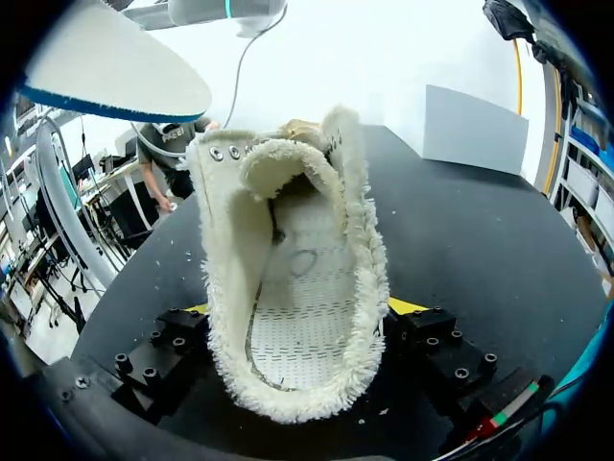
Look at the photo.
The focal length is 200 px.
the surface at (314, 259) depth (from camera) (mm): 132
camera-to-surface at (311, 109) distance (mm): 930
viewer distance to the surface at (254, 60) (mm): 792
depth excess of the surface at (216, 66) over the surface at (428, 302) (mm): 700
